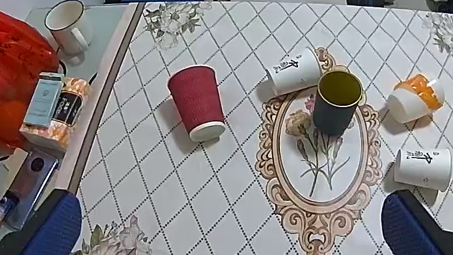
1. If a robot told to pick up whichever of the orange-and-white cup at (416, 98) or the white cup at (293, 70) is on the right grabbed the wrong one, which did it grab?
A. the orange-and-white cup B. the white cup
B. the white cup
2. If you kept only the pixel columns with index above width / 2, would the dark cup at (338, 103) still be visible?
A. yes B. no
A. yes
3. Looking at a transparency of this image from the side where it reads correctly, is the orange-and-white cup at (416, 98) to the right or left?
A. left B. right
B. right
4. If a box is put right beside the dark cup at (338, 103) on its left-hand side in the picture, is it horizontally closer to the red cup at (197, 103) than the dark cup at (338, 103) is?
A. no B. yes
B. yes
